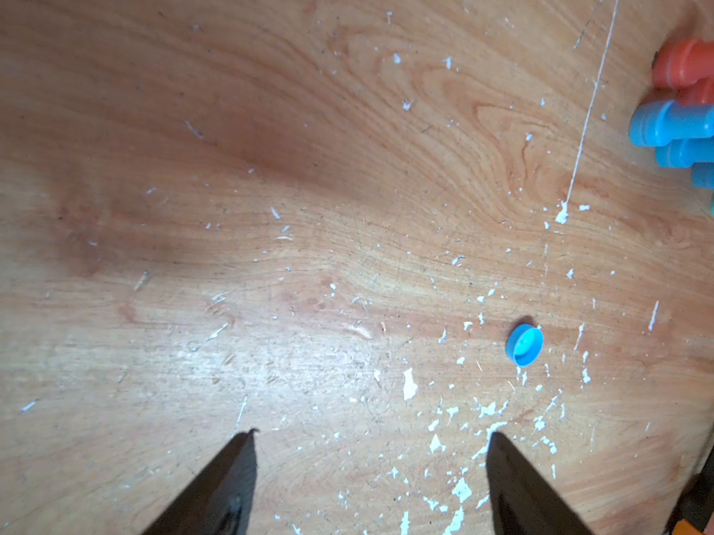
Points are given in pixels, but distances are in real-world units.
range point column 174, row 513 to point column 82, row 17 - 0.130 meters
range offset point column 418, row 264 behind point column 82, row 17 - 0.072 meters
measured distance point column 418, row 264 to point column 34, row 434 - 0.170 meters
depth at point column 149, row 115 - 0.113 meters
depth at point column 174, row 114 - 0.116 meters
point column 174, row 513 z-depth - 0.068 meters
